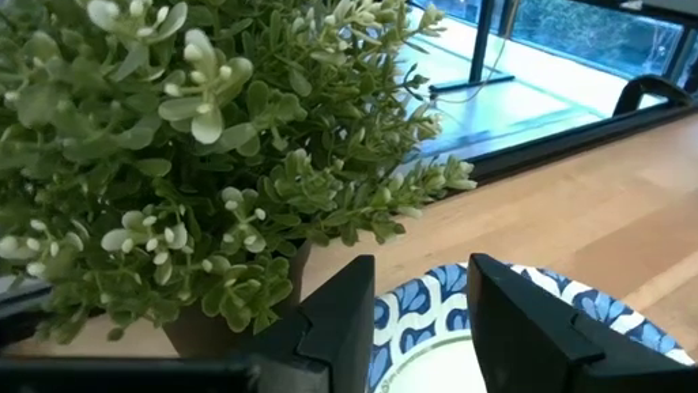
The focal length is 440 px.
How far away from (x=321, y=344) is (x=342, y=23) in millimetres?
106

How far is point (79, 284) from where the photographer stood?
0.114 meters

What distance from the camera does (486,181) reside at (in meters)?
0.391

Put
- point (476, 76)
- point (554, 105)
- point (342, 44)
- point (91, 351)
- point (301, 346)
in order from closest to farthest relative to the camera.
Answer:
point (301, 346)
point (342, 44)
point (91, 351)
point (554, 105)
point (476, 76)

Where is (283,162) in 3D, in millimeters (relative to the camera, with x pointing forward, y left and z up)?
(144, 21, 11)

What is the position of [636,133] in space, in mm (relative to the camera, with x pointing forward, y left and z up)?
(491, -338, 74)

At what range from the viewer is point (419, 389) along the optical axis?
0.214 m

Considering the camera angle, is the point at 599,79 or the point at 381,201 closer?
the point at 381,201

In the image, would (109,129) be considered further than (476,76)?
No

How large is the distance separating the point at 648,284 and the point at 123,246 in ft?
1.048

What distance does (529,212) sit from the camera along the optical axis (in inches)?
13.95

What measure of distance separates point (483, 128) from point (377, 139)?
8.602 feet

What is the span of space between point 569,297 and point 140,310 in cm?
20.1

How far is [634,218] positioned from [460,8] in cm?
396.9

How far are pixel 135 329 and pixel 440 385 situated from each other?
172mm

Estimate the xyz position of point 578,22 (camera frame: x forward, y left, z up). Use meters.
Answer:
(3.353, -1.827, 1.385)

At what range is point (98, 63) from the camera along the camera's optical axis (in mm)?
102

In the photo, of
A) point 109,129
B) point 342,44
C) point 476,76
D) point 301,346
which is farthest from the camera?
point 476,76

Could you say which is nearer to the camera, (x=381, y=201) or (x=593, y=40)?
(x=381, y=201)

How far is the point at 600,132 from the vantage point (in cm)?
46.3

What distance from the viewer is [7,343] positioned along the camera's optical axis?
249 mm

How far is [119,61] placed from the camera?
0.102 metres

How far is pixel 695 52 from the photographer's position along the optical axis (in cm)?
193.3
